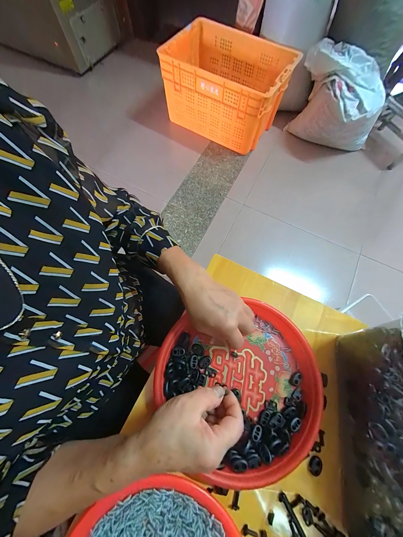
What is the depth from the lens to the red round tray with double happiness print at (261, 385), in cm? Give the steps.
Opposite edges: (244, 297), (244, 490)
True size across the line of sight ≈ 28.8 cm
Size in the image = 490 − 297 = 193 px
Focal length ≈ 200 px
Distance from the camera = focal length × true size / size in the image = 200 × 28.8 / 193 = 29.8 cm
